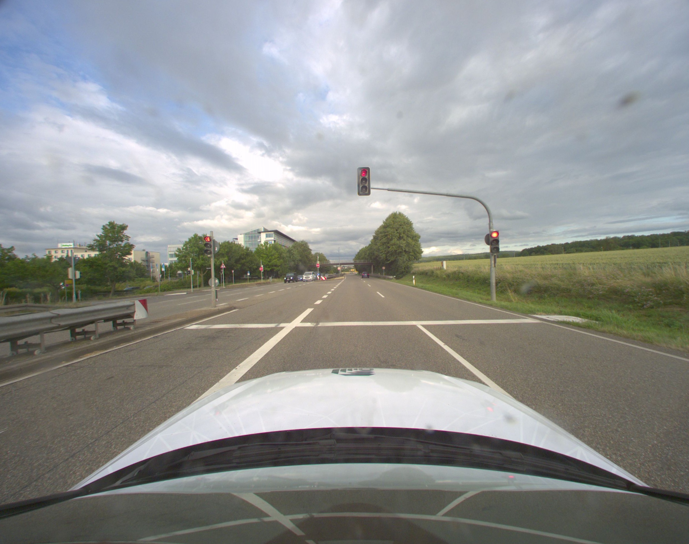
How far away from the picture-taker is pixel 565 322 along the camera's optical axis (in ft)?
23.6

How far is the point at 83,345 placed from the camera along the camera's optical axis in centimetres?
527

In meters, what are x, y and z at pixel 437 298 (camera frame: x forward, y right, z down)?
(14.08, 4.79, 1.51)

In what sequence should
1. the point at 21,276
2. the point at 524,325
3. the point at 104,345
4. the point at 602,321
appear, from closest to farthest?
the point at 104,345
the point at 524,325
the point at 602,321
the point at 21,276

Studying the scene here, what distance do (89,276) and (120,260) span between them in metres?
4.96

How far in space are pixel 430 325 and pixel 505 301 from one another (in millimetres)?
6797

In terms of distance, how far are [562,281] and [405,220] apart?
131ft

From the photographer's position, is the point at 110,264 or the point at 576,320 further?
the point at 110,264

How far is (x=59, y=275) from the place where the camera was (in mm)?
44738

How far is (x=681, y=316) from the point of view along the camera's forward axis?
7452 mm

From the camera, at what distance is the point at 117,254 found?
4734cm

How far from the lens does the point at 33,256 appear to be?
1694 inches

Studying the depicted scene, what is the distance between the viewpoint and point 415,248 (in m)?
48.9

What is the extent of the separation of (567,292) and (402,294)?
830cm

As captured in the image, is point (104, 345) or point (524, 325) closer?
point (104, 345)

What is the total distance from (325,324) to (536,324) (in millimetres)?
5776

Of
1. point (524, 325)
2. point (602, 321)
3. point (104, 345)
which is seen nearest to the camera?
point (104, 345)

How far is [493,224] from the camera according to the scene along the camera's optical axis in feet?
42.1

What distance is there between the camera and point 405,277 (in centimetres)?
4722

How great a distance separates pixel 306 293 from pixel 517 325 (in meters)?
14.1

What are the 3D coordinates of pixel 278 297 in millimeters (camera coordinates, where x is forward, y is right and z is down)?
(16421, -4522, 1707)

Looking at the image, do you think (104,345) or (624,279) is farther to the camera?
(624,279)

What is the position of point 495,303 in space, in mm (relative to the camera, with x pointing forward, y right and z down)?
(10983, 6249, 1399)
